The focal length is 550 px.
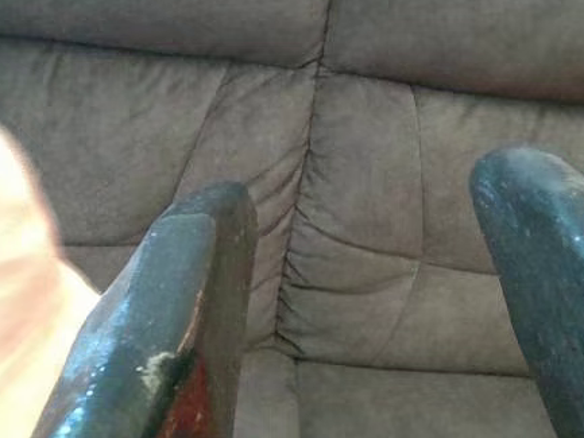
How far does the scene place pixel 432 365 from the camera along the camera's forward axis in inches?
24.74

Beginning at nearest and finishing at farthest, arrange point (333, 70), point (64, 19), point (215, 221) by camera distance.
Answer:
point (215, 221) < point (64, 19) < point (333, 70)

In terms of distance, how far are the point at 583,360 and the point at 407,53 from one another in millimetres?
504

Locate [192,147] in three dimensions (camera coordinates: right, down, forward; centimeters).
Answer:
(-10.1, -7.2, 54.3)

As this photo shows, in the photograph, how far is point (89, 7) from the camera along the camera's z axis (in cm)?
48.1

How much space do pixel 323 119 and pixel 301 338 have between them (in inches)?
9.95

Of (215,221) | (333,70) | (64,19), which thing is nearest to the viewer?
(215,221)

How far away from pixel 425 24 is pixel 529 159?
46.9 cm

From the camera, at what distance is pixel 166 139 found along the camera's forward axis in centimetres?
53.6

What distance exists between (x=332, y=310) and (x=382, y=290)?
6.1 centimetres

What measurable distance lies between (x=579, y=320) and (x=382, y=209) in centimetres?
52.1

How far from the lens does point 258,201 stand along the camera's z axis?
1.879 feet

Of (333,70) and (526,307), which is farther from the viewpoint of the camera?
(333,70)

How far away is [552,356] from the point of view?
0.233 feet

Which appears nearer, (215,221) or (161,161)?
(215,221)

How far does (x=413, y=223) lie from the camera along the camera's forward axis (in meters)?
0.583

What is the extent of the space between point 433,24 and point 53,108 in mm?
369

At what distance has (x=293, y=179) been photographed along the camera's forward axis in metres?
0.576

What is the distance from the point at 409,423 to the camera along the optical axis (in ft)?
1.867

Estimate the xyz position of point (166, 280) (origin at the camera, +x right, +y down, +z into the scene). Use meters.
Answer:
(-0.015, 0.007, 0.064)

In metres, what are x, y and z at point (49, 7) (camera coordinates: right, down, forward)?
(-0.217, -0.189, 0.480)

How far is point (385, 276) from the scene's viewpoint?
1.973ft
